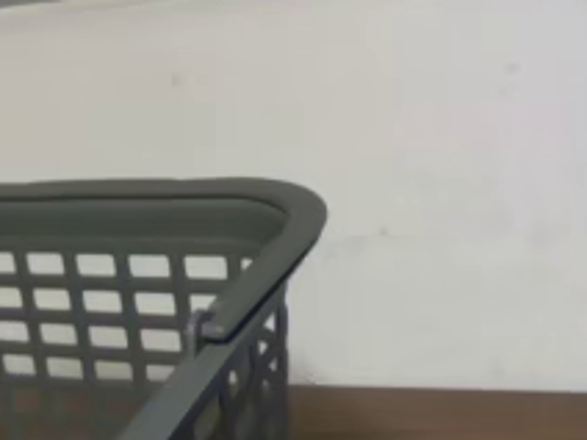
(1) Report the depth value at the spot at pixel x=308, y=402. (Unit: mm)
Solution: 796 millimetres
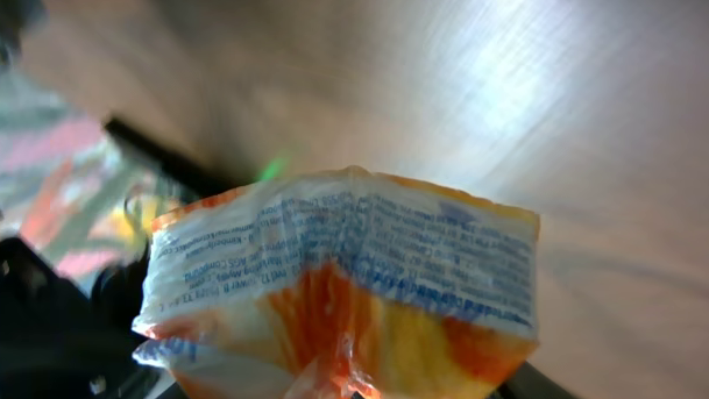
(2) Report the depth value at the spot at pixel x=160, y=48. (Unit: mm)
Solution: 267 millimetres
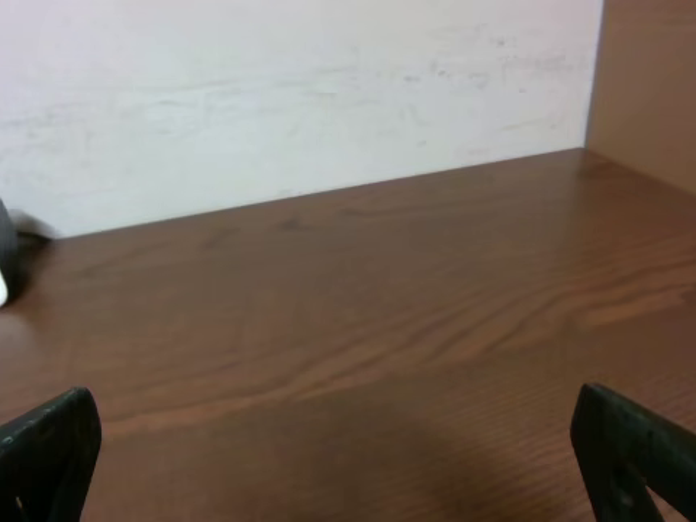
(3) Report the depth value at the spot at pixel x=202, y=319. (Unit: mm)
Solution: 399 millimetres
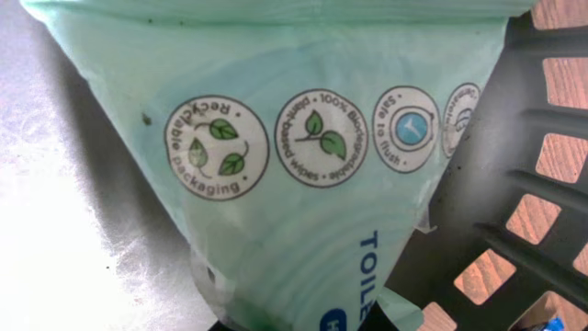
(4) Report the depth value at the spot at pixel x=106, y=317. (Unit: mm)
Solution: 89 millimetres
